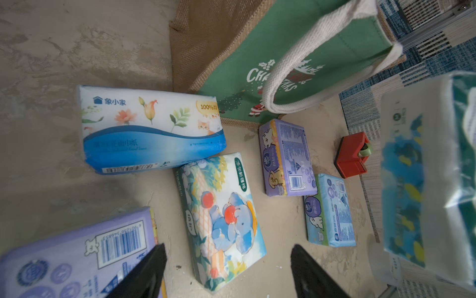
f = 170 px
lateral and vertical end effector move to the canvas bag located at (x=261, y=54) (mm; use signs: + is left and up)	(-34, 89)
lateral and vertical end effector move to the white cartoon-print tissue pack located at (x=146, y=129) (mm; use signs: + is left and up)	(77, 31)
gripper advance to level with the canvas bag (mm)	140
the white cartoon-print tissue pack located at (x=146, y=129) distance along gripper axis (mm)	80
